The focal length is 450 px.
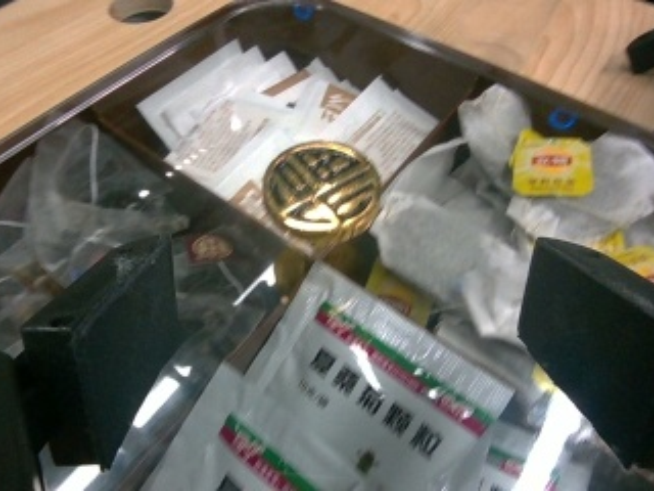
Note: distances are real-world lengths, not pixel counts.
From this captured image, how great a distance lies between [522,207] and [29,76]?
314mm

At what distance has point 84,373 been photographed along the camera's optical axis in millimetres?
64

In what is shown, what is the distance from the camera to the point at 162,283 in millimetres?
90

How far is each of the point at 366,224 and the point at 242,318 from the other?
1.95 inches

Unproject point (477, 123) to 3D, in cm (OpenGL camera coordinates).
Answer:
(6.4, 5.2, -19.2)

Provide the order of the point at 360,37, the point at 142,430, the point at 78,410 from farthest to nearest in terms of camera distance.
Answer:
the point at 360,37
the point at 142,430
the point at 78,410

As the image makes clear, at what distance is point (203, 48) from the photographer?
8.75 inches

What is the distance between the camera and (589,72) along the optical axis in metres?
0.307

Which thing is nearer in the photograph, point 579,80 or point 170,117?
point 170,117

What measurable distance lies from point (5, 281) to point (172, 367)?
6.3 centimetres

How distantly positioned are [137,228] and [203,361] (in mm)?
64

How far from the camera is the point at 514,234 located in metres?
0.178

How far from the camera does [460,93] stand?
0.702 ft

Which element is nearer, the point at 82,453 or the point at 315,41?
the point at 82,453

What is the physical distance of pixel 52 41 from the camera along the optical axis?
311 mm

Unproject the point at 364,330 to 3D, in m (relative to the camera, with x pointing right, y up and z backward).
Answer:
(0.011, -0.026, -0.136)

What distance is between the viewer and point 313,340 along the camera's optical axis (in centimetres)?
13.8

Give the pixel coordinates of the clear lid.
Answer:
(129, 144)
